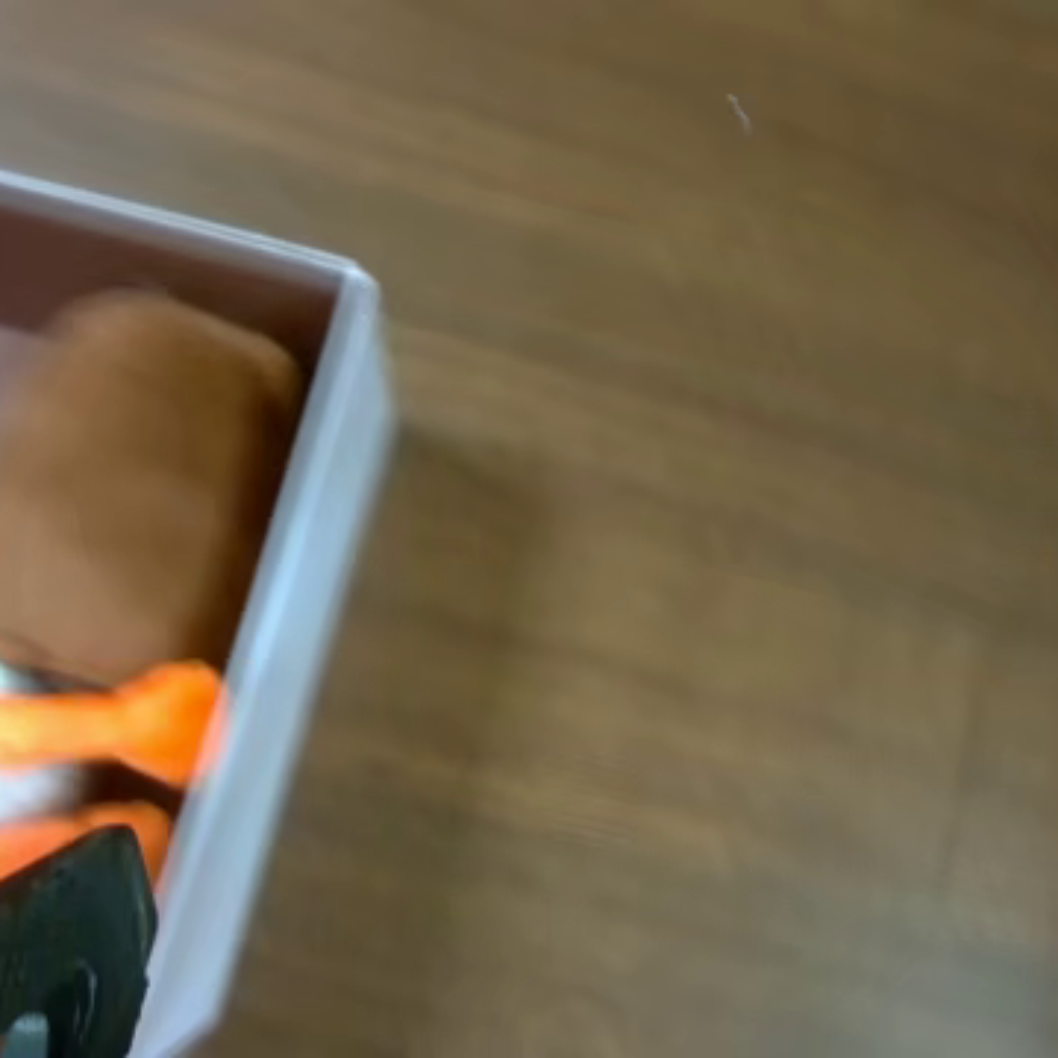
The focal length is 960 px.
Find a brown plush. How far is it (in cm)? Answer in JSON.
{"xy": [92, 571], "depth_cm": 22.0}
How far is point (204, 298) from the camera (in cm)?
26.4
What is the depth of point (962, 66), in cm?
42.2
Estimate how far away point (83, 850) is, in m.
0.083
